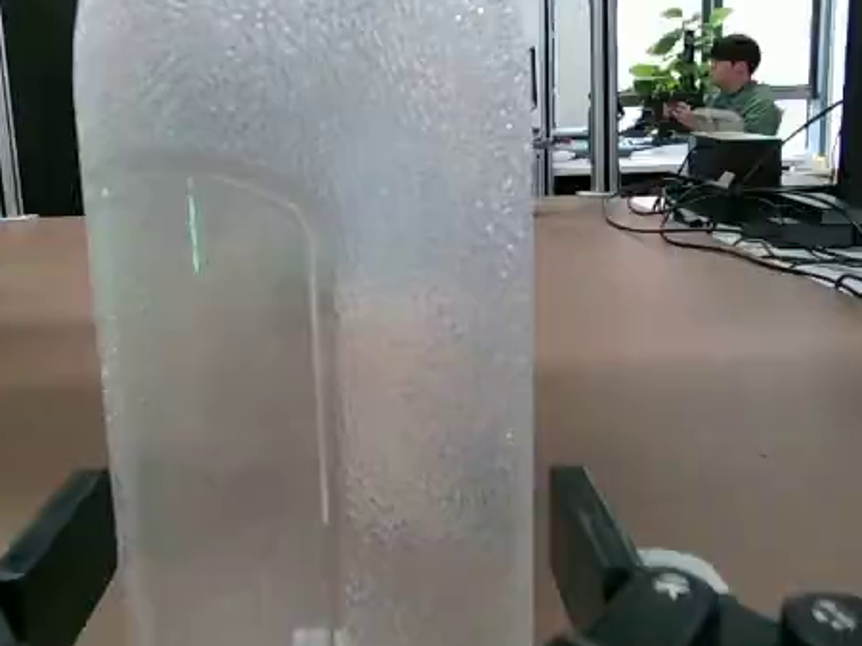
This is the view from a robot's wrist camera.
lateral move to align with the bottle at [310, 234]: 0.1 inches left
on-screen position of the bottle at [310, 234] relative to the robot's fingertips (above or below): above
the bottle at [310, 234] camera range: 4.7 inches
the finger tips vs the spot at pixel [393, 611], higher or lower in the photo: higher
